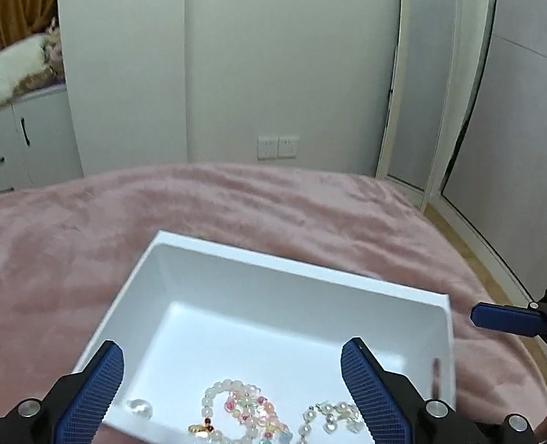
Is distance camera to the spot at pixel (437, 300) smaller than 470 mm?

yes

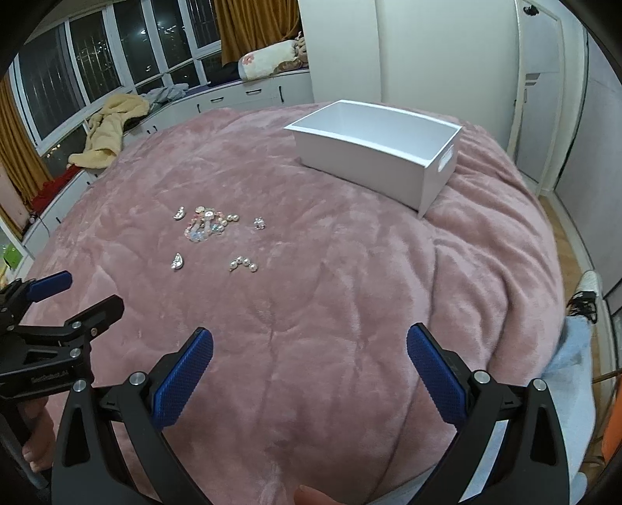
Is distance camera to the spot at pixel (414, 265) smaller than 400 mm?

yes

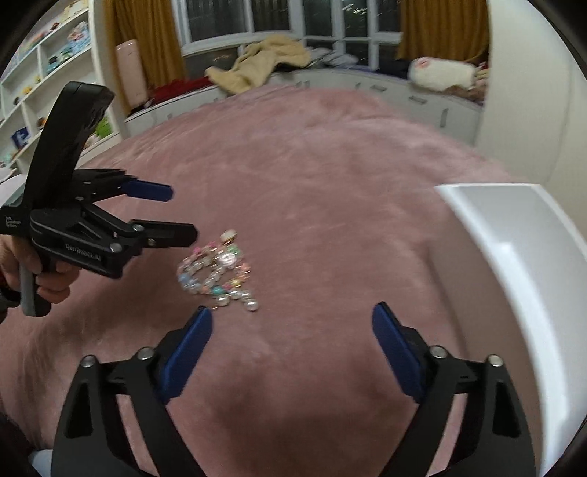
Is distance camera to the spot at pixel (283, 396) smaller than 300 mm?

yes

